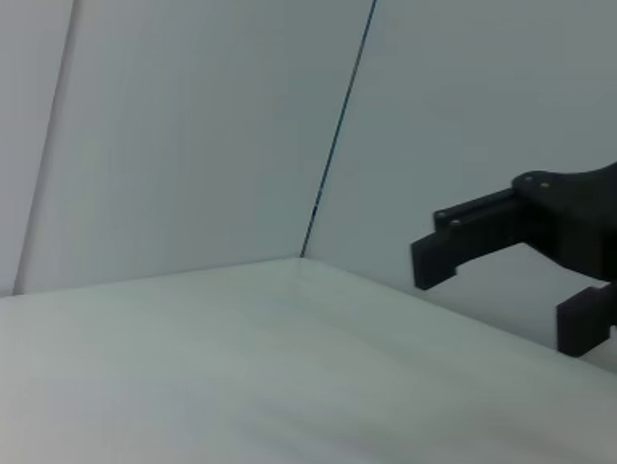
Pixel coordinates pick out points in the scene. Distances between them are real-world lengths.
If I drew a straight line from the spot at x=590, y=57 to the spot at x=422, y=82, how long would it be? Roughly 135 mm.
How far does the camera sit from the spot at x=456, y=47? Roughly 833 mm.
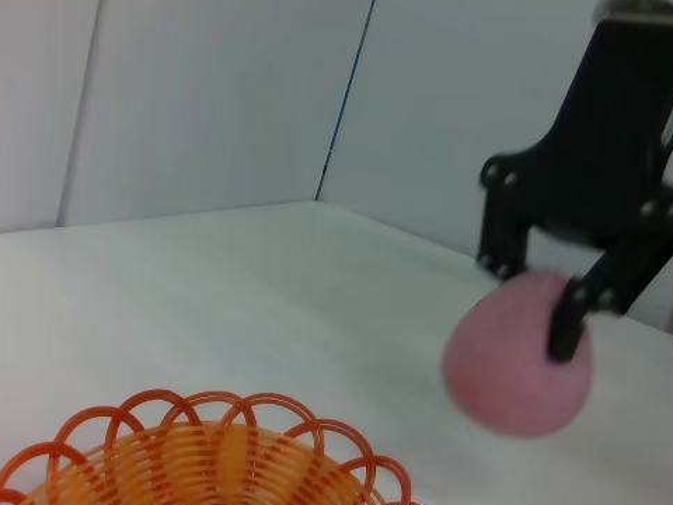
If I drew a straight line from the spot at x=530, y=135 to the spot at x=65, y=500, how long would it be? Roughly 625 mm.
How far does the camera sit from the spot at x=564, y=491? Roughly 428 mm.
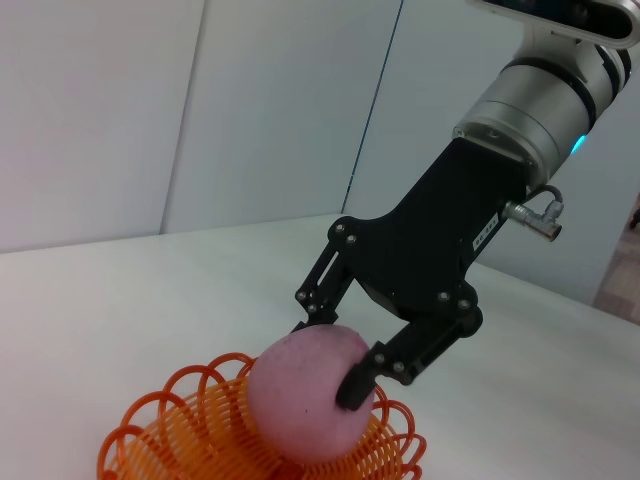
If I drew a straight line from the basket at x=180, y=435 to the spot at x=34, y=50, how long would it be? Roughly 306 mm.
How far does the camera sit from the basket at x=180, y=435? Roughly 279 mm.
